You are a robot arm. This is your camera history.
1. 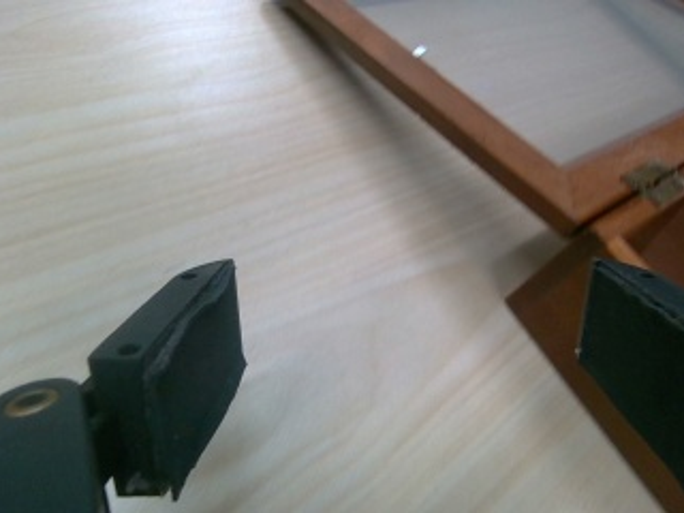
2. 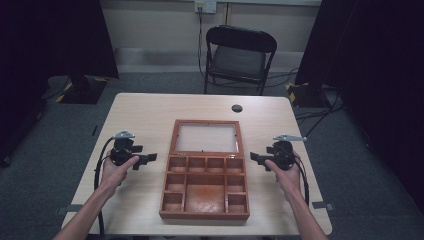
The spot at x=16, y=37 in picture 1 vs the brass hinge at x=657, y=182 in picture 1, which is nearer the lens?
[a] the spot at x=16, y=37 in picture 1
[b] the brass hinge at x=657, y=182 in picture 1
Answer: [b] the brass hinge at x=657, y=182 in picture 1
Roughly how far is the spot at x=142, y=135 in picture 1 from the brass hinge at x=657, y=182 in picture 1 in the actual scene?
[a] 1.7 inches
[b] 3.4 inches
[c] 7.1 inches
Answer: [c] 7.1 inches
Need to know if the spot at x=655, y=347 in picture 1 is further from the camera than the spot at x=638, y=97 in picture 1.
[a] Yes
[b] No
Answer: [b] No
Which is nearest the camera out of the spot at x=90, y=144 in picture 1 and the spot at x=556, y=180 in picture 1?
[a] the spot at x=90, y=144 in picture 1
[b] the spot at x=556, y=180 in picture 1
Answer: [b] the spot at x=556, y=180 in picture 1
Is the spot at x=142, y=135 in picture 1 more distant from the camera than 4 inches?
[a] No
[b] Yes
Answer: [b] Yes
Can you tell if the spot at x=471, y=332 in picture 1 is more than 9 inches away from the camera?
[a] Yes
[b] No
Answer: [b] No
